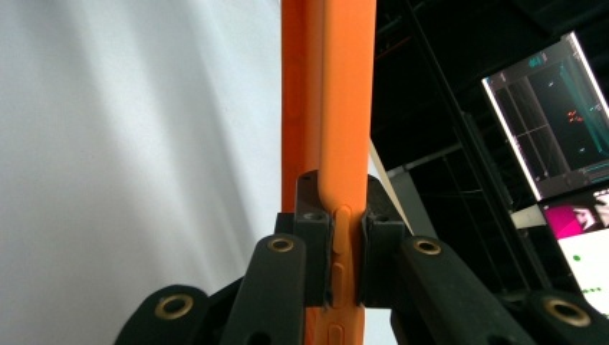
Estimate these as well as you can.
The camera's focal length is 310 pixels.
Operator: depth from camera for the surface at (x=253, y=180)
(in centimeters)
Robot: 22.1 cm
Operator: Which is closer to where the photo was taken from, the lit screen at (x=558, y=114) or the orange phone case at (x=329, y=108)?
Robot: the orange phone case
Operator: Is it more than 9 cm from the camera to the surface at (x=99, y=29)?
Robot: yes
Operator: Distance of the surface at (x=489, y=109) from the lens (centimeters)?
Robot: 134.2 cm
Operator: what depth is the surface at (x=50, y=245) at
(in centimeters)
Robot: 11.7 cm
